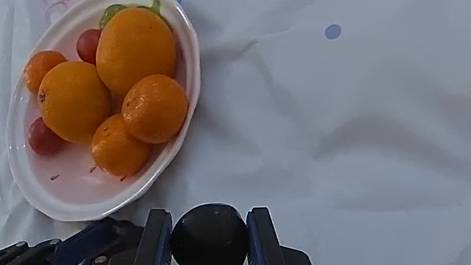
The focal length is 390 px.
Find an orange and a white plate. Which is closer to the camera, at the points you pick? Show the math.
Orange: at (135, 47), depth ~ 24.8 cm
White plate: at (62, 185), depth ~ 29.5 cm
Depths: 24.8 < 29.5
Closer to the camera: orange
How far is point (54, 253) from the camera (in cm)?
22.2
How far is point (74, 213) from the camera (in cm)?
26.2
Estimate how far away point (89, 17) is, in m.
0.328
